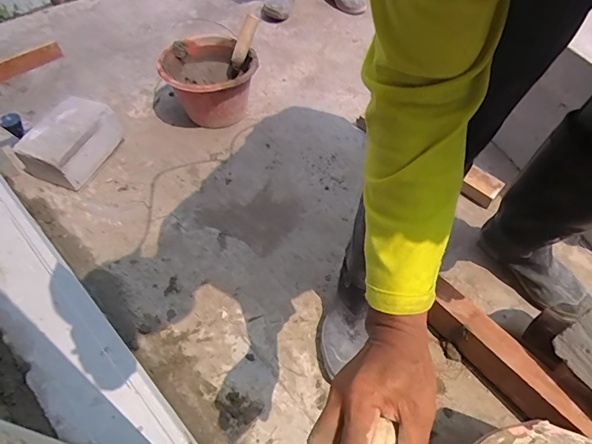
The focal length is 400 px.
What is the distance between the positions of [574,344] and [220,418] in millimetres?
544

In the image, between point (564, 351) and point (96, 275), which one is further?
point (96, 275)

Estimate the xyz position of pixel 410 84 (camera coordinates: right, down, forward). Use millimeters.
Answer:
(85, -103, 300)

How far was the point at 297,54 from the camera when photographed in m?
1.27

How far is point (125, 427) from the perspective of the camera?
17.38 inches

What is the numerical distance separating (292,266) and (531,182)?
0.45m

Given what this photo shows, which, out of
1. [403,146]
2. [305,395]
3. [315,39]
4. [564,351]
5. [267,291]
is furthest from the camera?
[315,39]

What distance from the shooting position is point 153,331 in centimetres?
74.2

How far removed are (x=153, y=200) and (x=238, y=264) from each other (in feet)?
0.91

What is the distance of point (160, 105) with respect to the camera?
1.15 metres

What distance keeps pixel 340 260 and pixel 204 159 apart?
0.44 meters

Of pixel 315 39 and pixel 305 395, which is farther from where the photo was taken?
pixel 315 39

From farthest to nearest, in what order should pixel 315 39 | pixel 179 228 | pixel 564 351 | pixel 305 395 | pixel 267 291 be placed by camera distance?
pixel 315 39, pixel 179 228, pixel 267 291, pixel 305 395, pixel 564 351

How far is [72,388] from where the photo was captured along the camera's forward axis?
462 millimetres

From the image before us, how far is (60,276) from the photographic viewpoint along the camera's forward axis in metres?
0.56

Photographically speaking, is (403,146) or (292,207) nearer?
(403,146)

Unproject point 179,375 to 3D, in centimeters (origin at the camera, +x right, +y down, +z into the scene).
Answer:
(-20.2, 26.5, 69.2)

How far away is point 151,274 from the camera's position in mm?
818

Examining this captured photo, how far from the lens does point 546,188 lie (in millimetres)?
613

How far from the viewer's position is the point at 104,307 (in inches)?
30.65

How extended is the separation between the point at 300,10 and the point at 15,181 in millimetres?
1065

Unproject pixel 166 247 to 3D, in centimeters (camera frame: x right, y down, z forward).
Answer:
(-27.8, 5.4, 86.1)

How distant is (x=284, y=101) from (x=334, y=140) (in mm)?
215
